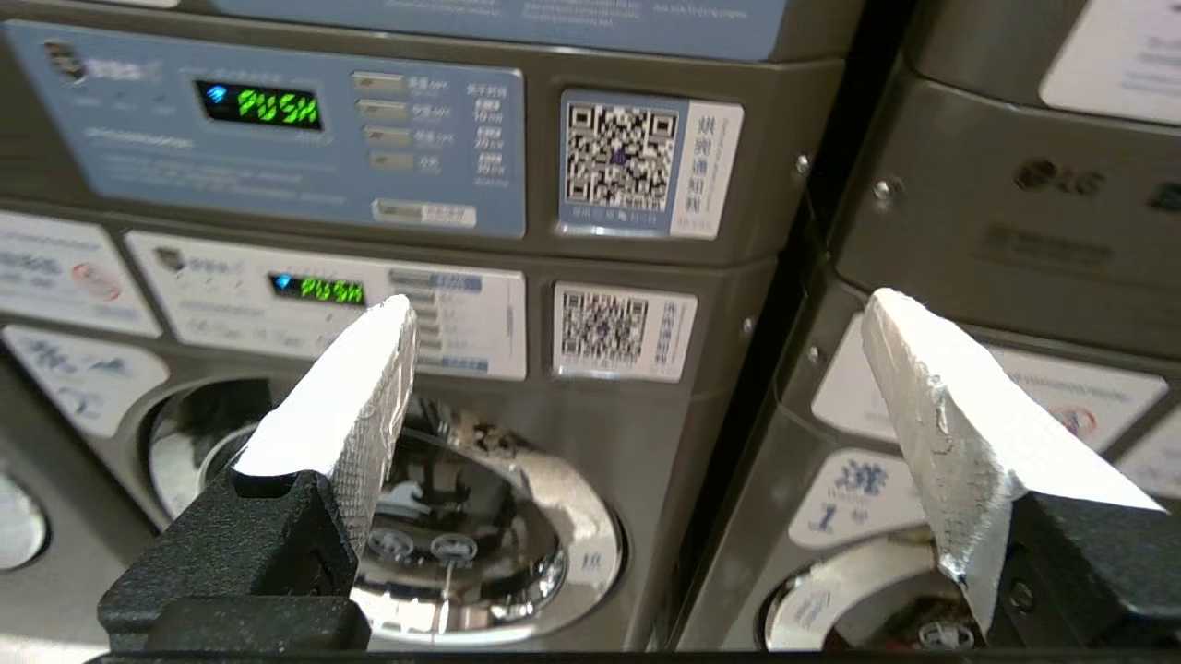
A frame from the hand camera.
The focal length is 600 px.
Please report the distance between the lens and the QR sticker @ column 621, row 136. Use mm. around 337 mm
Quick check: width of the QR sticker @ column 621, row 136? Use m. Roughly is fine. around 0.06 m
